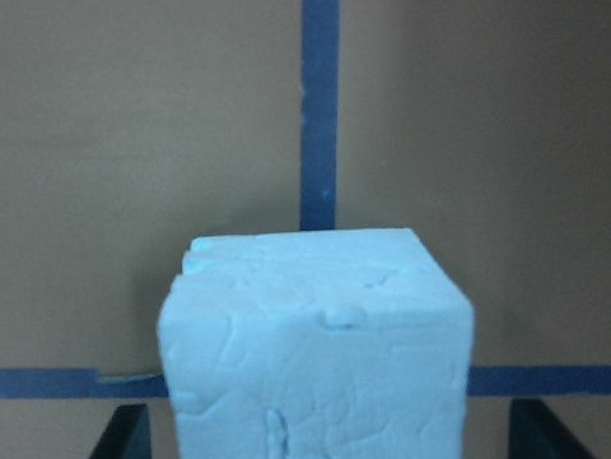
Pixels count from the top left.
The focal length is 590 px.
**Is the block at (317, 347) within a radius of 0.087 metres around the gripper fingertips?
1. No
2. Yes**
2

